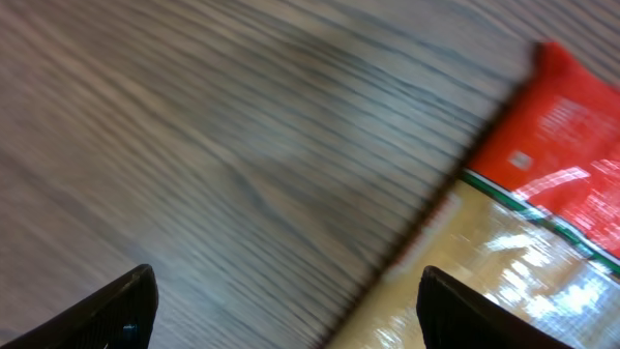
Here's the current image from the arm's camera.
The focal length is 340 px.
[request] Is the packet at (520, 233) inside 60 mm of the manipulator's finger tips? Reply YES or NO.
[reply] NO
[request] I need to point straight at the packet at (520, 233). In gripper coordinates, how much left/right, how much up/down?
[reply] right by 113 mm and down by 27 mm
